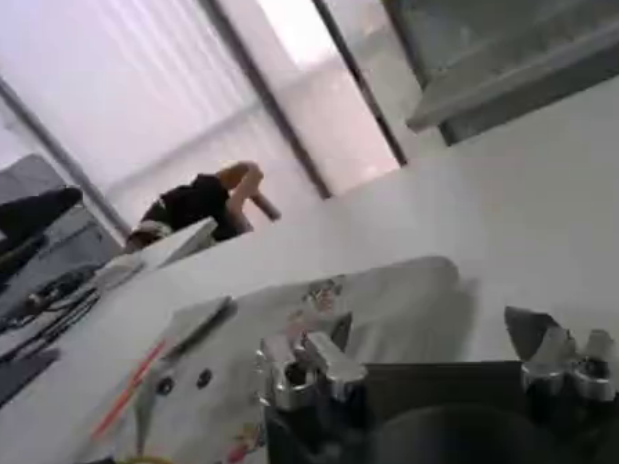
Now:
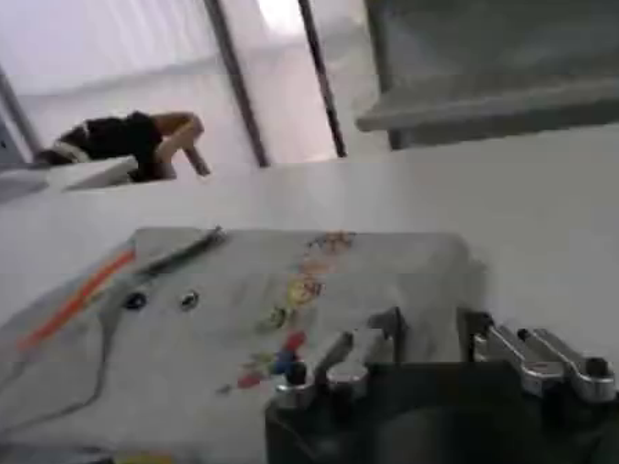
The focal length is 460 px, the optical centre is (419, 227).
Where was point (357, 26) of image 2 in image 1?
[374, 33]
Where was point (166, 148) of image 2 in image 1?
[234, 202]
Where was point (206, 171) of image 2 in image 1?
[275, 215]
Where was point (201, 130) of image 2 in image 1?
[260, 176]
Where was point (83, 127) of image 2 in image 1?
[159, 202]
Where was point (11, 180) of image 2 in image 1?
[116, 267]
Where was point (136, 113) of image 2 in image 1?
[199, 177]
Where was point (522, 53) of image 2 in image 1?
[556, 3]
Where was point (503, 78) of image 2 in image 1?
[543, 34]
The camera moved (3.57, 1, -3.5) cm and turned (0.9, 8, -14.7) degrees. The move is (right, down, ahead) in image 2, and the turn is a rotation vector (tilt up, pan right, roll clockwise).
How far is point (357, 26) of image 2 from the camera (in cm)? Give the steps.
In image 1: (374, 33)
Lens distortion: small
Corrected for the turn = (374, 33) rotated by (-0.9, -8, 14.7) degrees = (360, 25)
Parallax in x = 360 − 357 = 3 px, too small to triangulate
Depth ≈ 157.9 cm
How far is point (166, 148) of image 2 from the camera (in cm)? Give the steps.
In image 1: (234, 202)
Lens distortion: small
Corrected for the turn = (234, 202) rotated by (-0.9, -8, 14.7) degrees = (168, 150)
Parallax in x = 168 − 166 = 2 px, too small to triangulate
Depth ≈ 146.9 cm
